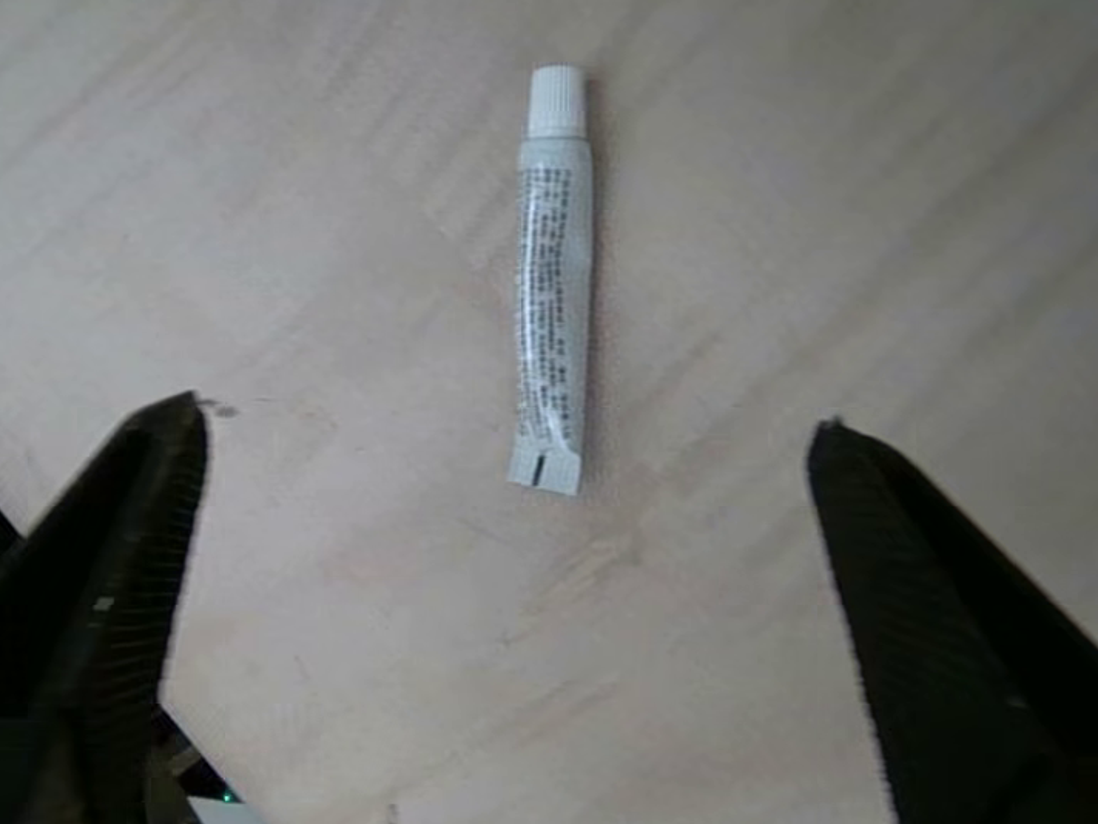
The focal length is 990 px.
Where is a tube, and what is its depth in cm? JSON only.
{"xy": [555, 275], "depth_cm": 17.6}
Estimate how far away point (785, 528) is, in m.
0.181
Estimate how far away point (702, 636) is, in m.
0.188
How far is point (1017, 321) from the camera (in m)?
0.165
